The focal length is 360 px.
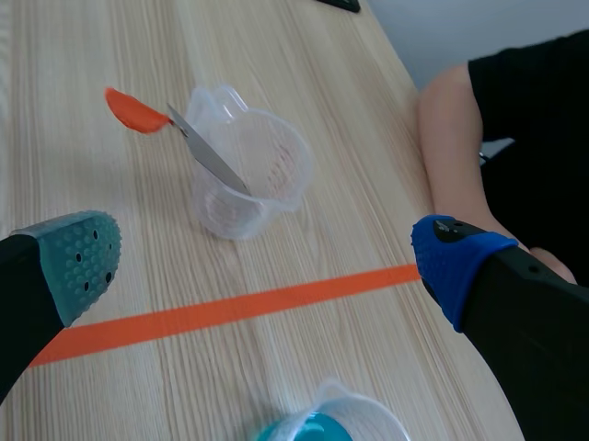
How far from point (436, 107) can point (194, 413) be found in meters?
0.483

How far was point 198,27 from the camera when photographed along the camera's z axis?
1.481 feet

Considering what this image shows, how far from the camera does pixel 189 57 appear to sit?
0.418 meters

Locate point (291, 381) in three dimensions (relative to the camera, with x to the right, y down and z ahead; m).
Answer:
(-0.007, 0.132, 0.289)

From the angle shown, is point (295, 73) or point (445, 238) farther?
point (295, 73)

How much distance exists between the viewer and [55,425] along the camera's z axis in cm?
21.6

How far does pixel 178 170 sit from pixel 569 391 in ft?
1.077

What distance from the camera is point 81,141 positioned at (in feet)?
1.020

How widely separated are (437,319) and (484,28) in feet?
2.026

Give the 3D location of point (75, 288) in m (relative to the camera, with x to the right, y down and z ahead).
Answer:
(-0.058, 0.018, 0.092)

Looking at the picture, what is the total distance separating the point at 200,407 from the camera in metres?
0.253

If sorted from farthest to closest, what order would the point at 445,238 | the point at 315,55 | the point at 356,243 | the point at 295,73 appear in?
the point at 315,55
the point at 295,73
the point at 356,243
the point at 445,238

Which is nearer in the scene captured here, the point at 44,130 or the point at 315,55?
the point at 44,130

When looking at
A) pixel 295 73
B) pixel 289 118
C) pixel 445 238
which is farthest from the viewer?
pixel 295 73

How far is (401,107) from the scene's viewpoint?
0.566m

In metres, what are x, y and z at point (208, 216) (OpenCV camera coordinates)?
(-0.076, -0.002, 0.300)

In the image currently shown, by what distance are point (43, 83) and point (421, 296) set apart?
0.426m

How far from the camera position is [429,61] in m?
0.784

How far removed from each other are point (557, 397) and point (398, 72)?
63.1 cm

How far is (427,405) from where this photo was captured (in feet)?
1.086

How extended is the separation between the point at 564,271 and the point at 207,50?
49.7cm

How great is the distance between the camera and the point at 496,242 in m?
0.085

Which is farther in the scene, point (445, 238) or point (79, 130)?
point (79, 130)
